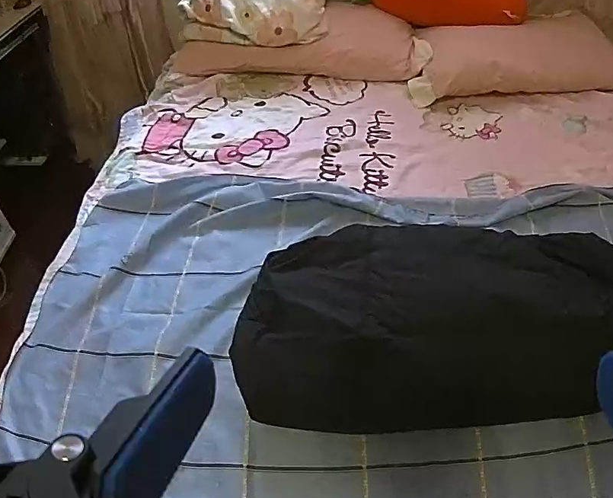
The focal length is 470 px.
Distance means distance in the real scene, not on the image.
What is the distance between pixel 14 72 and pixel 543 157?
178.3 centimetres

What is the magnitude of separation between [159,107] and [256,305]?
29.69 inches

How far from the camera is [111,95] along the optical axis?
163.0 centimetres

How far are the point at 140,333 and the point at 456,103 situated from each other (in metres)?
0.882

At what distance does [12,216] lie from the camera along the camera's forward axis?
5.386 feet

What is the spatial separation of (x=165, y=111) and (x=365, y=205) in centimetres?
61.6

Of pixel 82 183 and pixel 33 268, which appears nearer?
pixel 33 268

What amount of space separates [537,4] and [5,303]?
2.074m

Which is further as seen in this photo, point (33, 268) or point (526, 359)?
point (33, 268)

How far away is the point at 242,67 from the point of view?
117.8 centimetres

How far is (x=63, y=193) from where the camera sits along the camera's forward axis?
173.7cm

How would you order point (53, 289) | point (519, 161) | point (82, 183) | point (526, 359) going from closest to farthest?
point (526, 359) < point (53, 289) < point (519, 161) < point (82, 183)

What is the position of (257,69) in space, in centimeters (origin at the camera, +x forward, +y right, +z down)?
(118.4, -14.6, -47.1)

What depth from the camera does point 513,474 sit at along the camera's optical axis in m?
0.523

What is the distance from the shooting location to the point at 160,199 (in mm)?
896

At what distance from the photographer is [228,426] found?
604 millimetres

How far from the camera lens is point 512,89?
107.1cm

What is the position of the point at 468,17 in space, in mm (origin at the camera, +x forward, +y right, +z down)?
(1191, 452, -680)

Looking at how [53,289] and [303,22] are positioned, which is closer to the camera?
[53,289]

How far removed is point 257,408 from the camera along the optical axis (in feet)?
1.851

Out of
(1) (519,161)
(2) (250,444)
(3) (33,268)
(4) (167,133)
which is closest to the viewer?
(2) (250,444)

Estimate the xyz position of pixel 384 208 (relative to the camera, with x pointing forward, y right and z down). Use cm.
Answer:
(83.4, 14.1, -7.4)

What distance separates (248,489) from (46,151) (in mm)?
1697
